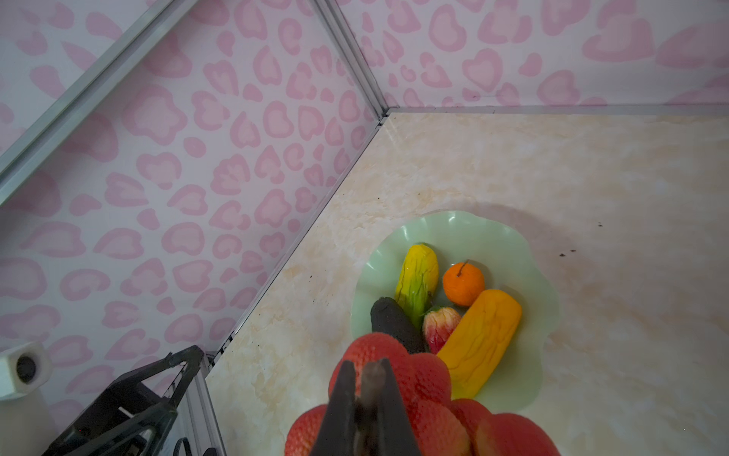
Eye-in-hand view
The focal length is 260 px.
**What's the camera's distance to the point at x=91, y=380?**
Its depth is about 0.488 m.

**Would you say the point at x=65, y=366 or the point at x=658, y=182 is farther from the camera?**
The point at x=65, y=366 is farther.

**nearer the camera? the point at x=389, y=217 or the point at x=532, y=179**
Should be the point at x=532, y=179.

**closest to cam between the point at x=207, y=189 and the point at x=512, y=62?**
Going with the point at x=512, y=62.

